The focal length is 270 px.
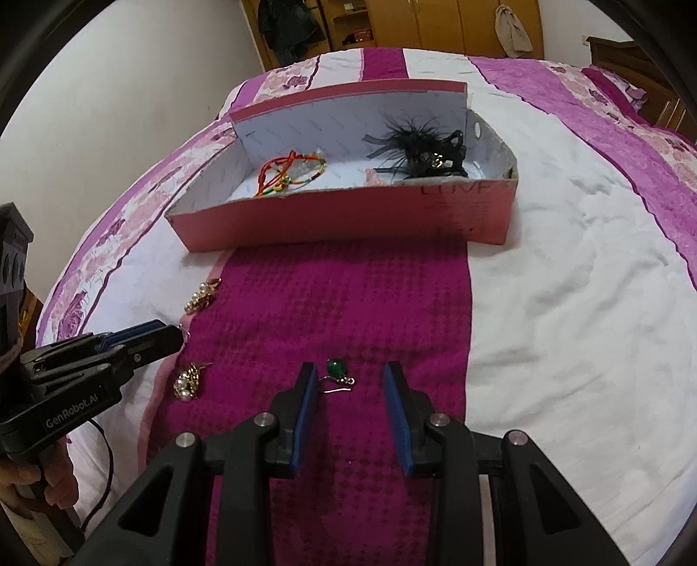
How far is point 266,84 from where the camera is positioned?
0.856m

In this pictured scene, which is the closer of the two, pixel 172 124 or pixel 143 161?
pixel 143 161

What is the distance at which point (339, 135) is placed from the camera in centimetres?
26.1

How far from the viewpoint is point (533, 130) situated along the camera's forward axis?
0.263 metres

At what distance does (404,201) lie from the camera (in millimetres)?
145

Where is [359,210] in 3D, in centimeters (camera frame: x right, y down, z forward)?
(0.6, -5.5, 15.5)

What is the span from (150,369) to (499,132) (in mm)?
456

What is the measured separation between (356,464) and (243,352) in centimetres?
8.7

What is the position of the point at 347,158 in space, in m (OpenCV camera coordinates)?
(-0.002, -0.160, 0.267)

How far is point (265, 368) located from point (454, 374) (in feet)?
0.313

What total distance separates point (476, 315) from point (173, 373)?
18.7 cm

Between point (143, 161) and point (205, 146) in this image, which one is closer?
point (205, 146)

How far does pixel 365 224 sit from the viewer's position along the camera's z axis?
0.165 metres

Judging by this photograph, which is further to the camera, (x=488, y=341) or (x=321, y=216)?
(x=321, y=216)

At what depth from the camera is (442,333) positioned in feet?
0.416

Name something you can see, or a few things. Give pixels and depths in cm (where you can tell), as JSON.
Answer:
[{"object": "orange cord bracelet", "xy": [292, 172]}, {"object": "red box", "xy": [348, 222], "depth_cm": 16.5}, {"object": "gold-and-pearl earring", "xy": [201, 298], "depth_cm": 17.2}]

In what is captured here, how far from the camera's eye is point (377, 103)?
219 mm

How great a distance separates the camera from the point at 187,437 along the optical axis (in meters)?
0.063
